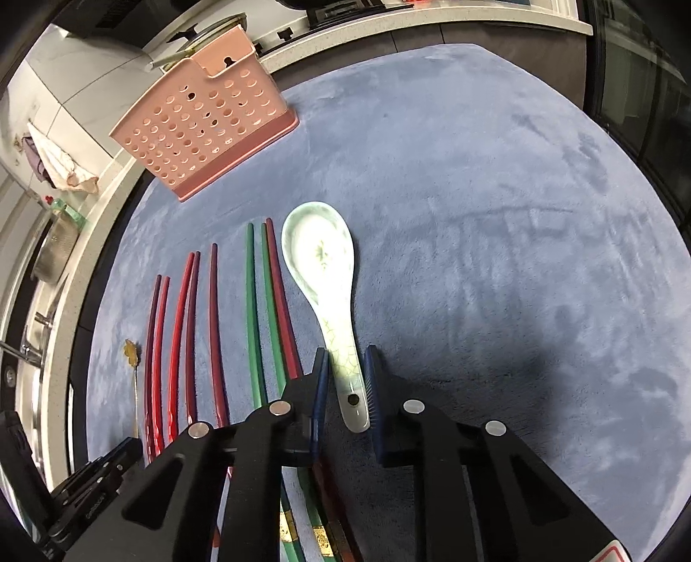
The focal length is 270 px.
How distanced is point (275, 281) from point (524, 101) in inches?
10.80

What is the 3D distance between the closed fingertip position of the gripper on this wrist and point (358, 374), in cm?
0.9

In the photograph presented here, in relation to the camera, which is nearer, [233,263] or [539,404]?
[539,404]

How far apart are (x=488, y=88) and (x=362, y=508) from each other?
1.138 ft

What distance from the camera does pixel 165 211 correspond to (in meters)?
0.31

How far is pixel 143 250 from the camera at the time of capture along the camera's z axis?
0.29 m

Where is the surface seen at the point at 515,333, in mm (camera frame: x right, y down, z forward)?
(77, 20, 104)

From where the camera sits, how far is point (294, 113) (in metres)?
0.26

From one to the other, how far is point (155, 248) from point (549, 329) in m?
0.38

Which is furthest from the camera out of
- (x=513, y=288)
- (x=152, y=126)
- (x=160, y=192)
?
(x=160, y=192)

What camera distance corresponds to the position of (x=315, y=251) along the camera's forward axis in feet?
0.50

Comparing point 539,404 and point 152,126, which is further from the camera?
point 152,126

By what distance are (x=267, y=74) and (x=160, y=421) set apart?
338 millimetres

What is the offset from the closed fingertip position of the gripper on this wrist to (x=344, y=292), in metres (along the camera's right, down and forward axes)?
(-0.002, -0.036, 0.011)

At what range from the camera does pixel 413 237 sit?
0.14 m

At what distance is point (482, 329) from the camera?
0.366 ft

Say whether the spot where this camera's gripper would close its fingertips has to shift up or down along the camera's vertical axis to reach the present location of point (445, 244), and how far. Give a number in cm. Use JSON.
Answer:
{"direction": "up", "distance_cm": 6.1}

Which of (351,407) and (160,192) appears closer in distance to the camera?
(351,407)

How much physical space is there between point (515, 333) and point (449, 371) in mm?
36

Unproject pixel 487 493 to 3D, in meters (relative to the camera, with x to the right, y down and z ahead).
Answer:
(0.037, 0.053, 0.048)

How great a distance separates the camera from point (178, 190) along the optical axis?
277 mm

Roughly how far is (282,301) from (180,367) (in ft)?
0.34

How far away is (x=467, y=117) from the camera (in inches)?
6.83

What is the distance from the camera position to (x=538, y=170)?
131 mm

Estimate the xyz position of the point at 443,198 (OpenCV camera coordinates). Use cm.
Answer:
(5.8, -5.6, 14.9)

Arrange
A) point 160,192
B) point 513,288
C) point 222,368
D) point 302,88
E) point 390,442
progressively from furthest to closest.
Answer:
point 160,192 → point 302,88 → point 222,368 → point 513,288 → point 390,442

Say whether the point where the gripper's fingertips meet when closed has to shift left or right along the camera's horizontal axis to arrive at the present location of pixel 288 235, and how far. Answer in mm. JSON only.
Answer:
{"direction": "left", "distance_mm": 37}
